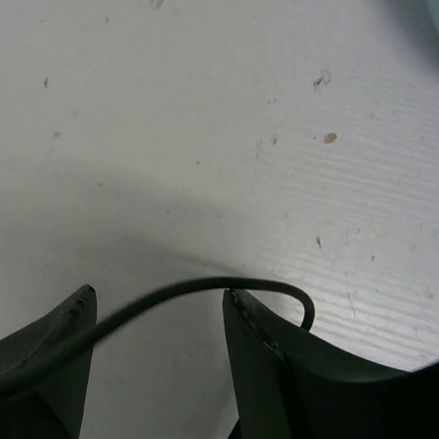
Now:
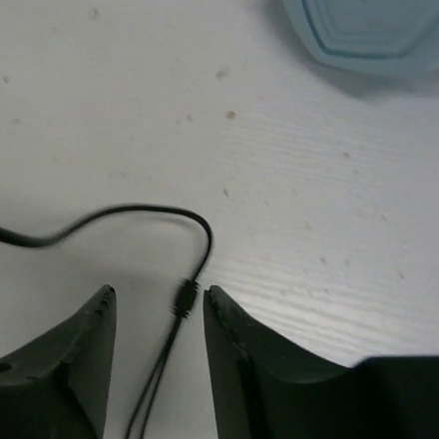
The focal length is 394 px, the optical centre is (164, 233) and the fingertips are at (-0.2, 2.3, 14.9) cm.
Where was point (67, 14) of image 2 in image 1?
[124, 0]
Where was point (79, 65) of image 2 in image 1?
[136, 65]
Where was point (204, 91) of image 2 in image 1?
[296, 104]
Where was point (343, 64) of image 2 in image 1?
out of view
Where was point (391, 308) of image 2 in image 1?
out of view
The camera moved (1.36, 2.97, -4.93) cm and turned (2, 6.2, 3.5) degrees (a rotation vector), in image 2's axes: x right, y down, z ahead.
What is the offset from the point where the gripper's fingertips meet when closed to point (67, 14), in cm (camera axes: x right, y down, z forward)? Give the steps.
Match in image 1: (124, 0)
Lens distortion: small
Without the rotation = (124, 0) rotated by (-2, -6.2, -3.5) degrees = (68, 18)
Shift in y = 18 - 14 = 4 px, too small to triangulate
Estimated depth ≈ 24.7 cm
Right of the camera ≈ -6.2 cm
Down from the camera ≈ -13.9 cm
From the fingertips = (right, down, depth) - fingertips = (-6.2, -13.9, 24.7) - (-0.2, 2.3, 14.9) = (-6.0, -16.2, 9.8) cm
Is that point where the fingertips would close? no
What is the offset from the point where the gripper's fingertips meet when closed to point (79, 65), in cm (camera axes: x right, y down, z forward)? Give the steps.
Match in image 1: (136, 65)
Lens distortion: small
Without the rotation = (136, 65) rotated by (-2, -6.2, -3.5) degrees = (84, 82)
Shift in y = 82 - 65 = 17 px
Pixels from centre = 82 - 233 = -151 px
Depth = (focal length · move down - pixels from centre · move ahead) / shift = (394 · 2.97 - (-151) · (-4.93)) / 17 = (1170.18 - 744.43) / 17 = 425.75 / 17 = 25.0 cm
Right of the camera = (x - centre x) · depth / focal length = (79 - 164) · 25.0 / 394 = -5.4 cm
Down from the camera = (y - centre y) · depth / focal length = (65 - 233) · 25.0 / 394 = -10.7 cm
From the fingertips = (right, down, depth) - fingertips = (-5.4, -10.7, 25.0) - (-0.2, 2.3, 14.9) = (-5.2, -13.0, 10.1) cm
Is that point where the fingertips would close? no
